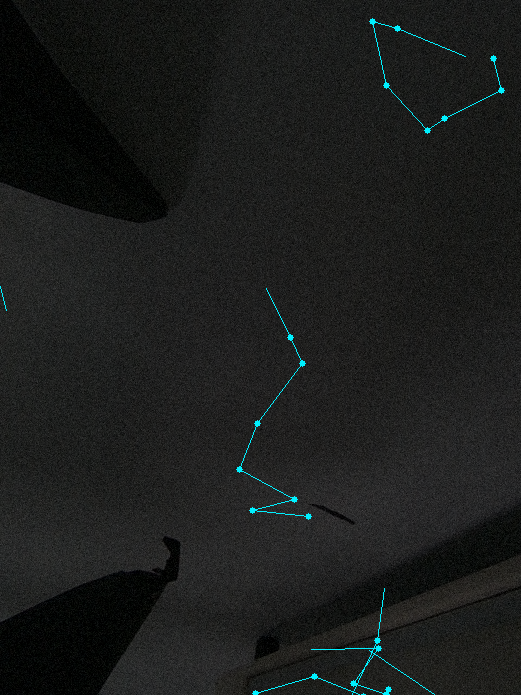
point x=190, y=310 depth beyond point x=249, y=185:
0.024 m
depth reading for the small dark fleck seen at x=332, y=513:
0.180 m
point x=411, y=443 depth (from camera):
0.144 m
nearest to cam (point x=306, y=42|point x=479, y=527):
point x=306, y=42
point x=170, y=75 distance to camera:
0.085 m
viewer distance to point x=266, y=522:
0.195 m
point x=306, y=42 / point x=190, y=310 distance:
0.068 m
